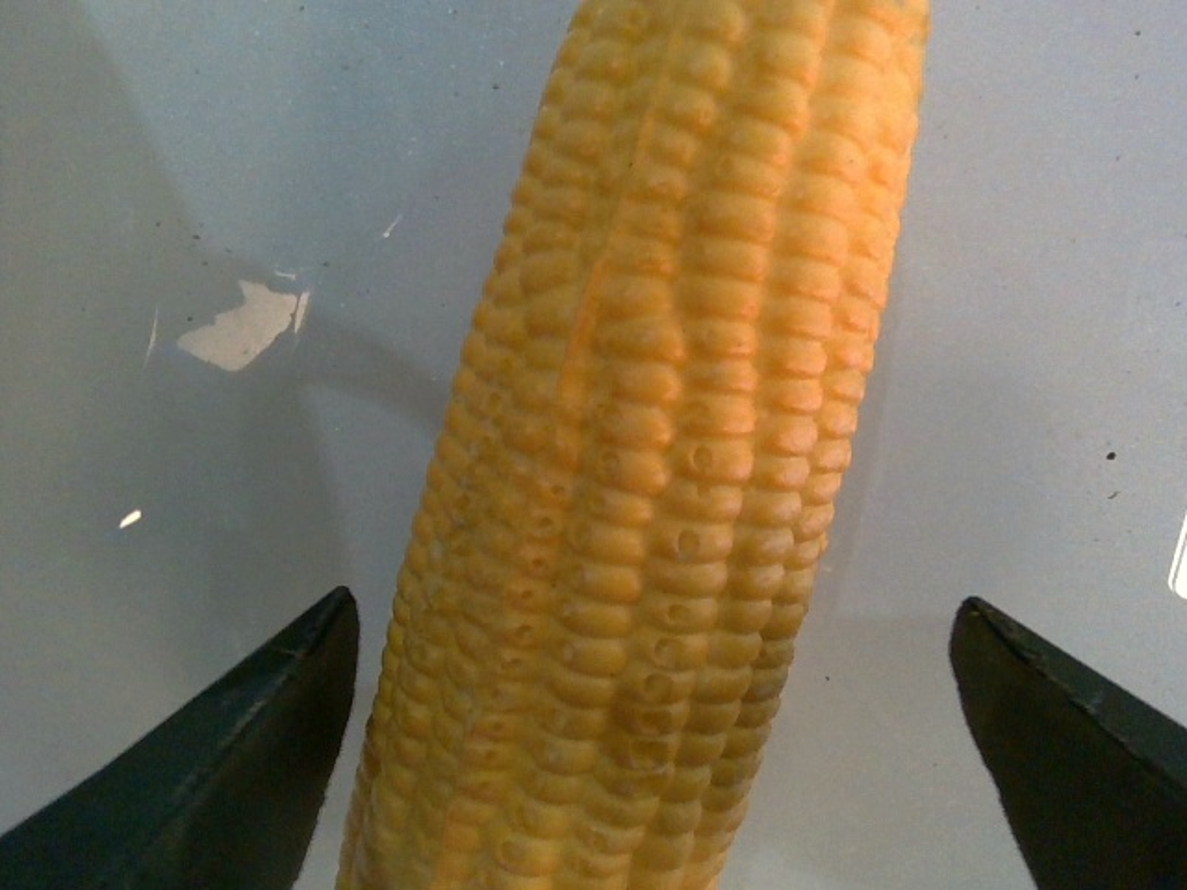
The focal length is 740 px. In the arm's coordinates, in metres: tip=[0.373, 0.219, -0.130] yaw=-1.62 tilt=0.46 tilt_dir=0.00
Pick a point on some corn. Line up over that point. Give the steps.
Corn: at (620, 529)
Going straight down, the gripper lands at: (652, 619)
Offset right in the picture ≈ -0.005 m
Offset up in the picture ≈ 0.018 m
Picture right, in the arm's axes = (cos(yaw), sin(yaw)) = (cos(-1.62), sin(-1.62)) = (-0.049, -0.999)
Picture up, in the arm's axes = (-sin(yaw), cos(yaw)) = (0.999, -0.049)
Move = offset right * picture right + offset up * picture up = -0.005 * (-0.049, -0.999) + 0.018 * (0.999, -0.049) = (0.018, 0.004) m
Goal = tip + move = (0.373, 0.219) + (0.018, 0.004) = (0.391, 0.223) m
Distance to move = sqrt(0.018^2 + 0.004^2) = 0.018 m
Lined up to begin with (within 0.02 m)? 0.018 < 0.02, so yes
